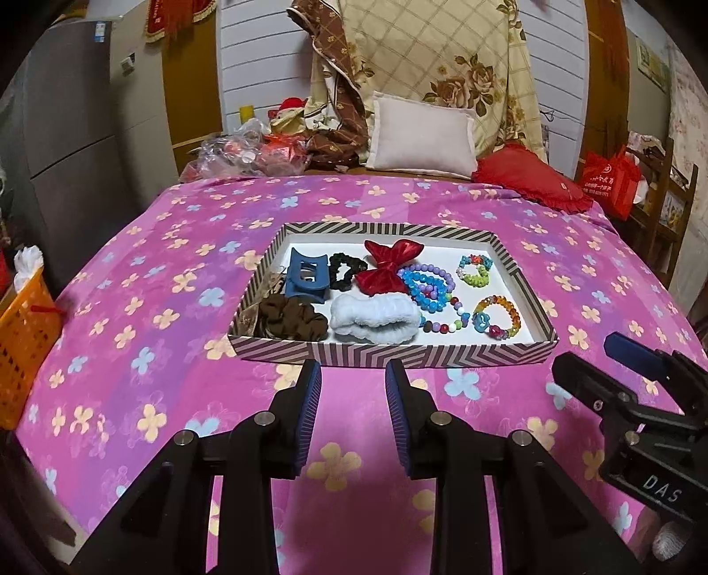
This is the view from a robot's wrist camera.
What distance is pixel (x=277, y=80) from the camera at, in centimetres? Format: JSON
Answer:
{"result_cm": 87.0}
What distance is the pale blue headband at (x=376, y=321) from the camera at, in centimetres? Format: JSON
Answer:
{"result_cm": 24.7}
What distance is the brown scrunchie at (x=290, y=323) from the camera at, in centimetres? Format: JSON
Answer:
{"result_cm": 25.3}
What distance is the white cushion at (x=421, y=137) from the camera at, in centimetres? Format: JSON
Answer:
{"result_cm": 83.4}
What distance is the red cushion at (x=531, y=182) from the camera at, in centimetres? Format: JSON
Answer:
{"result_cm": 64.8}
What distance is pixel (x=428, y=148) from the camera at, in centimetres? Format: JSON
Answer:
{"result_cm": 82.9}
